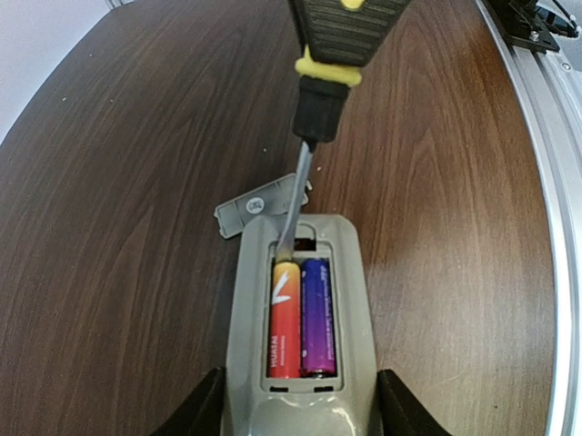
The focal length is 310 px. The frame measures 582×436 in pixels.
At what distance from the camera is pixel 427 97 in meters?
0.206

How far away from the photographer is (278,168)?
19.8 cm

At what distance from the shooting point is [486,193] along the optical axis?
16.7 cm

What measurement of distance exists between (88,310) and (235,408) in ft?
0.548

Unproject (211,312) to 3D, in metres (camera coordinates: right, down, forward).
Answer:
(-0.050, 0.048, 0.165)

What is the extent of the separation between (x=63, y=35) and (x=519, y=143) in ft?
2.483

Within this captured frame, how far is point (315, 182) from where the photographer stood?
189mm

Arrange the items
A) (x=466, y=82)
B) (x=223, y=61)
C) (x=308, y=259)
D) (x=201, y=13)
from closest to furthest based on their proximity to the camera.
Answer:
(x=308, y=259) < (x=466, y=82) < (x=223, y=61) < (x=201, y=13)

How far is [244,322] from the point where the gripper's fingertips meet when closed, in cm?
2.9

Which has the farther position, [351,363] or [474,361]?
[474,361]

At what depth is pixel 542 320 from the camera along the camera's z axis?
0.129 metres

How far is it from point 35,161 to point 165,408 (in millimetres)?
334

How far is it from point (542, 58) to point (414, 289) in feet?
0.943

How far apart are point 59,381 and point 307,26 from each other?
0.259m

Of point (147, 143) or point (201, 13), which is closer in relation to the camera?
point (147, 143)

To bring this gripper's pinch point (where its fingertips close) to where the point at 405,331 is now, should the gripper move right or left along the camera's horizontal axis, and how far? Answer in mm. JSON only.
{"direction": "right", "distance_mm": 53}

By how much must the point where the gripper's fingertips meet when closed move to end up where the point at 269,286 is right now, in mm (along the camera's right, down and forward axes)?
(-11, -33, 10)

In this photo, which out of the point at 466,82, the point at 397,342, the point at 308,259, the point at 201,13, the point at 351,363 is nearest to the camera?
the point at 351,363

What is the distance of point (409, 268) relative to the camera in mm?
157

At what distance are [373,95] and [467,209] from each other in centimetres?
11.2

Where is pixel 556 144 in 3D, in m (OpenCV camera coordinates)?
(0.198, -0.063, 0.172)

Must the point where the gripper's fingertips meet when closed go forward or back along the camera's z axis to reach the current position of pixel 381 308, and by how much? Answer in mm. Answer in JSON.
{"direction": "forward", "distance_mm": 58}

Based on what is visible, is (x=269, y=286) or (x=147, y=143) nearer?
(x=269, y=286)

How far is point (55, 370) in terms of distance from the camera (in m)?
0.162

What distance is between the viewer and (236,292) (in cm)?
10.5

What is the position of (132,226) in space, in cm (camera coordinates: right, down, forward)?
(-12.1, 0.0, 20.0)

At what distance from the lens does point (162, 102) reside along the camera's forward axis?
257 millimetres
